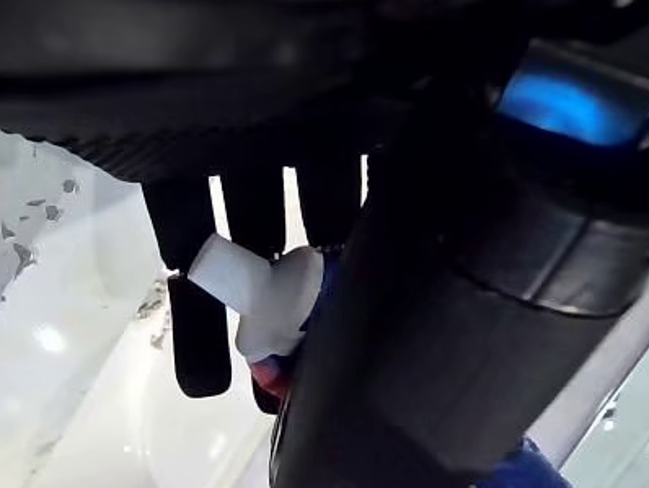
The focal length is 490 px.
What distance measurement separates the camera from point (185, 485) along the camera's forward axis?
1.763ft

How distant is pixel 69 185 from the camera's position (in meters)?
0.191

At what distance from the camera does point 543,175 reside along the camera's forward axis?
0.047 metres

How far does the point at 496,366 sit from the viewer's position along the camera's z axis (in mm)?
54

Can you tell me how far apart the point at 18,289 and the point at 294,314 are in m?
0.148

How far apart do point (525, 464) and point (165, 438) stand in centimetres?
55.1

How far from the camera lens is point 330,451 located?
0.069 m

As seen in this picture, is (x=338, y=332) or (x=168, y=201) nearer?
(x=338, y=332)

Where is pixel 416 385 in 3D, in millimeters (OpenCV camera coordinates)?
(11, 17, 59)

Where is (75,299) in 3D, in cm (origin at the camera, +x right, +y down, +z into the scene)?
(-11.3, 2.5, 22.0)

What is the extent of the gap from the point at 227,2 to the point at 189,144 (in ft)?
0.108

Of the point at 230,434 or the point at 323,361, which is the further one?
the point at 230,434

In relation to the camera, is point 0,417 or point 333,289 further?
point 0,417

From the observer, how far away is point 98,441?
510 mm

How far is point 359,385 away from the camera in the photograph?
0.062 meters

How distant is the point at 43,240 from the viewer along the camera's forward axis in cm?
19.3

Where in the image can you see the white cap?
(247, 286)
